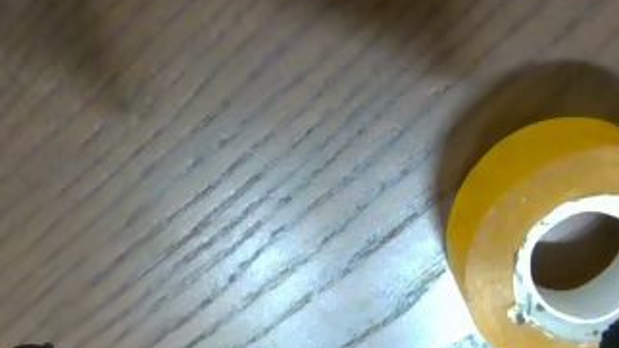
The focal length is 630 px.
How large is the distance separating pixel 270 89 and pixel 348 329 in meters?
0.064

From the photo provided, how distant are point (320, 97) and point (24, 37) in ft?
0.206

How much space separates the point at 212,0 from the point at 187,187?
1.66 inches

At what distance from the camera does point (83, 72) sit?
131 mm

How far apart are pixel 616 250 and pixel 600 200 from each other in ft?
0.096

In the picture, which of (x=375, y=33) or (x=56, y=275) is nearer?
(x=375, y=33)

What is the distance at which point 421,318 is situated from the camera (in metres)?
0.156

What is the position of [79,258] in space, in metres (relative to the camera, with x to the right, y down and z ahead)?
(-0.055, 0.020, 0.149)

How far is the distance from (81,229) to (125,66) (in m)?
0.041

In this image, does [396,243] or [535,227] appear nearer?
[535,227]

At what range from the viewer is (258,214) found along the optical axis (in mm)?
144

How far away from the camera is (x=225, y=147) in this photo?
0.452 ft

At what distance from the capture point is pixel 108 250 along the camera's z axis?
0.148 m

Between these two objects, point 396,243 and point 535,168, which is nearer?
point 535,168

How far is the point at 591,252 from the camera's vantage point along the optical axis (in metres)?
0.147

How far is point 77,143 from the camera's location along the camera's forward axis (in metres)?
0.137

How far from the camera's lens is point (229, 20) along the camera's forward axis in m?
0.127

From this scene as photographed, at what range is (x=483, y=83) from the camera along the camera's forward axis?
0.435 ft

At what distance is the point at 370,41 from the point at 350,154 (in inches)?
1.00

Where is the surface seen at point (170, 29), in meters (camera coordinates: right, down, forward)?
(-0.029, -0.030, 0.128)

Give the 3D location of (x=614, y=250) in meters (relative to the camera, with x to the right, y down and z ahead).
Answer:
(0.071, 0.018, 0.146)
